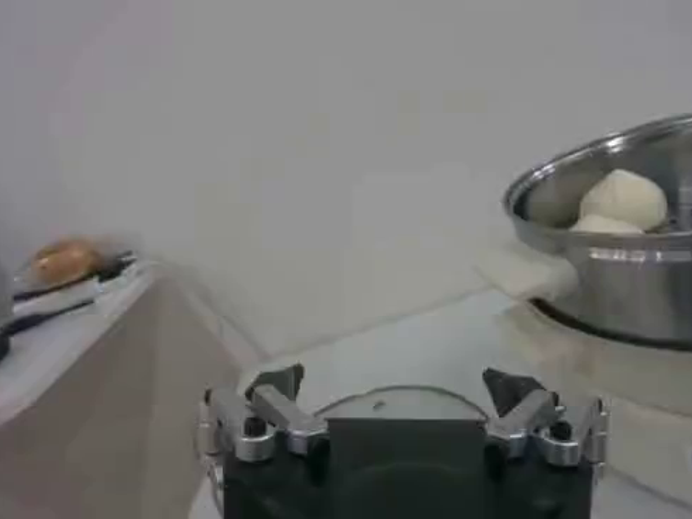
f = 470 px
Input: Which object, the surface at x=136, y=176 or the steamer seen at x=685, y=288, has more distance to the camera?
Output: the surface at x=136, y=176
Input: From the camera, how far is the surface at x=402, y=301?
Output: 0.725 m
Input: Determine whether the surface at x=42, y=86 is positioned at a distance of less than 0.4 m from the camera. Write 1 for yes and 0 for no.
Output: 0
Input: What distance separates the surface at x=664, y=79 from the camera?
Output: 0.614 m
